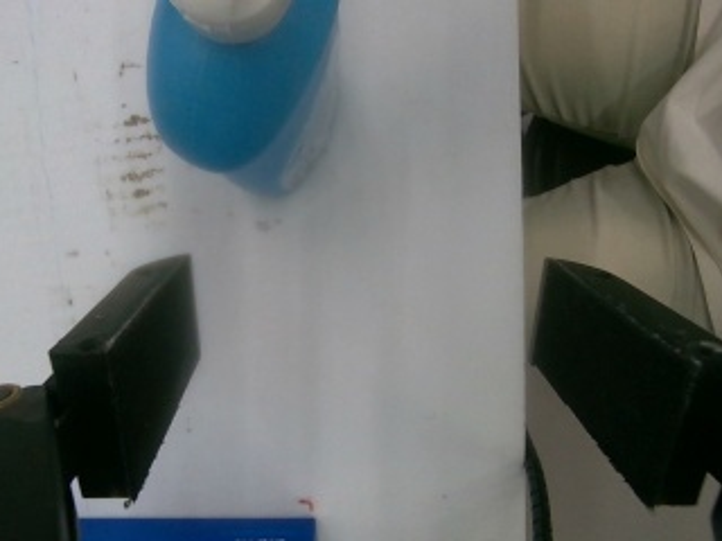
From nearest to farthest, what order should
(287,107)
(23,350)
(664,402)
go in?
1. (664,402)
2. (287,107)
3. (23,350)

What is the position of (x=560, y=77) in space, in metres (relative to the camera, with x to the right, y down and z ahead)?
(0.177, -0.173, 0.454)

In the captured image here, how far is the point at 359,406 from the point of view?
1.057 feet

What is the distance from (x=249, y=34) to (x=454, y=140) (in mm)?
204

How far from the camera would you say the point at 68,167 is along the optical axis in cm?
29.7

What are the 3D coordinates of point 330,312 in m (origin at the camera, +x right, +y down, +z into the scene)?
(-0.020, 0.027, 0.315)

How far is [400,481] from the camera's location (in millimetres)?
329

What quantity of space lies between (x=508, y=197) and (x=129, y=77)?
24.8 cm

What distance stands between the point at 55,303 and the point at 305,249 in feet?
0.557

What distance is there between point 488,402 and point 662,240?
9.21 inches

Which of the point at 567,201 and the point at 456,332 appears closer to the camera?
the point at 456,332

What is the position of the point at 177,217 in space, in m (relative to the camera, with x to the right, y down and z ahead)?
(-0.117, -0.034, 0.303)

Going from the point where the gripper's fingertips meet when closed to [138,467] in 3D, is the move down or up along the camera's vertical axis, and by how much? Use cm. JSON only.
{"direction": "down", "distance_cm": 2.4}

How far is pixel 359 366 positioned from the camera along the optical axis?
32.0 cm

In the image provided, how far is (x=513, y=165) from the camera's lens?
0.312m

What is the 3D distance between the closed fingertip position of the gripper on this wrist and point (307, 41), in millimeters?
79

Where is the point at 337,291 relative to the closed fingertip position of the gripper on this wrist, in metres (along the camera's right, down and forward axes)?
(-0.015, 0.006, 0.200)

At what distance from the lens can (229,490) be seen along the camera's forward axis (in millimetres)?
324

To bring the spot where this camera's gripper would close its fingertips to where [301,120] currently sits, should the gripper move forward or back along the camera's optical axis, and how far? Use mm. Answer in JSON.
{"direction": "forward", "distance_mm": 57}

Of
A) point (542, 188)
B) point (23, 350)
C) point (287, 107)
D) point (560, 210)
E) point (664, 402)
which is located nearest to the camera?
point (664, 402)

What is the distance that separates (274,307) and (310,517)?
14.6 cm

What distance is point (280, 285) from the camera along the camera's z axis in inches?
12.26

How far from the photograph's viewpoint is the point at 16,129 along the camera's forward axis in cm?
29.3

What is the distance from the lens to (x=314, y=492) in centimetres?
32.7

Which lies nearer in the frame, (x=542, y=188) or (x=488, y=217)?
(x=488, y=217)

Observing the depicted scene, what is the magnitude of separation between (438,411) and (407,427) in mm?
23

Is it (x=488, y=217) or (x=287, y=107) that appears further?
(x=488, y=217)
